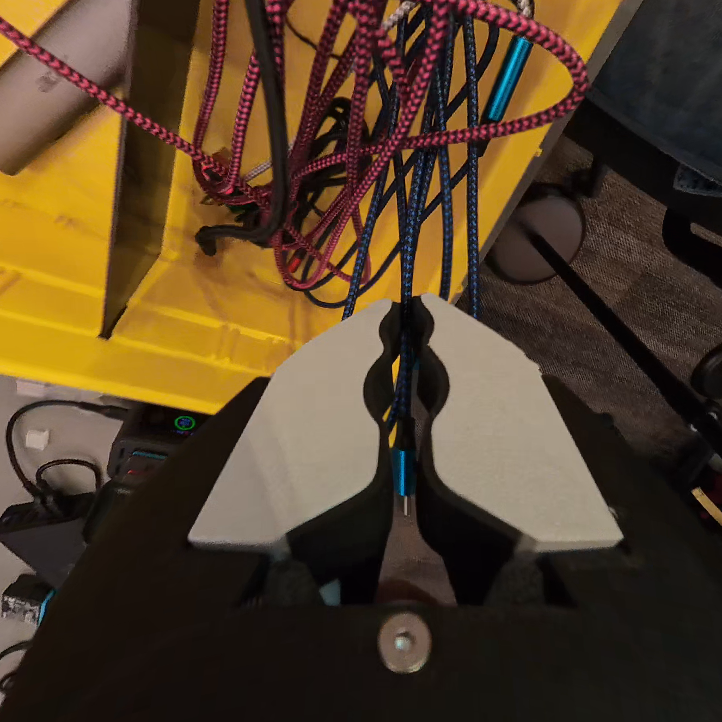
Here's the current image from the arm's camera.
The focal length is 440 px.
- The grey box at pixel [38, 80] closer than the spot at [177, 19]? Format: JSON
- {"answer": false}
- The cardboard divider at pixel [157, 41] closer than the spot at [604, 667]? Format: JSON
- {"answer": false}
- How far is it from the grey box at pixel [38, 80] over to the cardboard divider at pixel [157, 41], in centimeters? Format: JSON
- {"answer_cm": 7.3}
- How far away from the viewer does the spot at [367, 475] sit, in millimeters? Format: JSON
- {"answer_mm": 74}
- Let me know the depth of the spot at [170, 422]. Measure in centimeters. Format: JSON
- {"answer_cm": 32.2}
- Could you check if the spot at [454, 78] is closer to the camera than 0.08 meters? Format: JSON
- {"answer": false}
